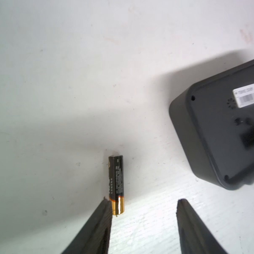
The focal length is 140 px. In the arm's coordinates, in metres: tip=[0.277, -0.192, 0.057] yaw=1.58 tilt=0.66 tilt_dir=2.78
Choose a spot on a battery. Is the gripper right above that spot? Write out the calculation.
Battery: at (116, 184)
Going straight down, the gripper lands at: (131, 184)
Error right in the image: about -0.016 m
Error up in the image: about 0.004 m
Image right, in the arm's axes = (cos(yaw), sin(yaw)) = (cos(1.58), sin(1.58)) = (-0.009, 1.000)
Image up, in the arm's axes = (-sin(yaw), cos(yaw)) = (-1.000, -0.009)
Move = error right * image right + error up * image up = -0.016 * (-0.009, 1.000) + 0.004 * (-1.000, -0.009) = (-0.004, -0.016) m
Target = tip + move = (0.277, -0.192) + (-0.004, -0.016) = (0.273, -0.208) m
Distance to move = sqrt((-0.004)^2 + (-0.016)^2) = 0.016 m
Lined up (within 0.02 m)? 0.016 < 0.02, so yes
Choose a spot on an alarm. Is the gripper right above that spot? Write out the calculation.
Alarm: at (241, 123)
Going straight down, the gripper lands at: (131, 184)
Error right in the image: about 0.107 m
Error up in the image: about 0.059 m
Image right, in the arm's axes = (cos(yaw), sin(yaw)) = (cos(1.58), sin(1.58)) = (-0.009, 1.000)
Image up, in the arm's axes = (-sin(yaw), cos(yaw)) = (-1.000, -0.009)
Move = error right * image right + error up * image up = 0.107 * (-0.009, 1.000) + 0.059 * (-1.000, -0.009) = (-0.060, 0.106) m
Target = tip + move = (0.277, -0.192) + (-0.060, 0.106) = (0.217, -0.086) m
Distance to move = sqrt((-0.060)^2 + 0.106^2) = 0.122 m
Lined up (within 0.02 m)? 0.122 >= 0.02, so no
